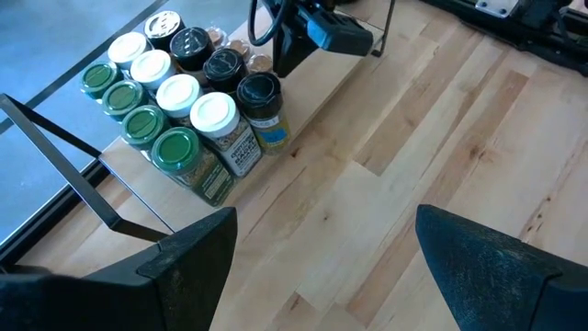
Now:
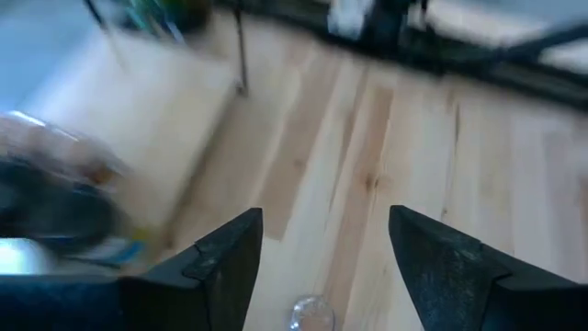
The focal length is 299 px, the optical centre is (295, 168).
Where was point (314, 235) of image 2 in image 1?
[409, 180]
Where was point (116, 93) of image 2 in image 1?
hidden
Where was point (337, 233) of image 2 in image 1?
[430, 185]
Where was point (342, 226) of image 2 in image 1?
[437, 180]
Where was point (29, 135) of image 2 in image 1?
[233, 48]
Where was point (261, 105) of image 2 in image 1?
[391, 67]
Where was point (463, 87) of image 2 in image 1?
out of view
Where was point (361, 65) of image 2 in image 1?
[499, 50]
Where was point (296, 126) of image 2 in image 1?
[418, 90]
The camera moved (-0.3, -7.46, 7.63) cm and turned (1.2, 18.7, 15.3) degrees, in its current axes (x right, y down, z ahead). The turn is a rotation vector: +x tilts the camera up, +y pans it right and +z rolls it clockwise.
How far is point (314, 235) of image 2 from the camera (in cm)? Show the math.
In image 1: (409, 180)
Lens distortion: small
With the camera's turn undone = (409, 180) rotated by (-1.2, -18.7, -15.3) degrees = (307, 169)
Shift in y = 169 - 235 = -66 px
Pixels from centre = 169 - 168 = 1 px
Depth = (focal length × move down - pixels from centre × move ahead) / shift = (299 × (-7.46) - 1 × 7.63) / (-66) = (-2230.54 - 7.63) / (-66) = -2238.17 / (-66) = 33.9 cm
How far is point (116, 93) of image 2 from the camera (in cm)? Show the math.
In image 1: hidden, so can't triangulate
Estimated depth ≈ 34.7 cm
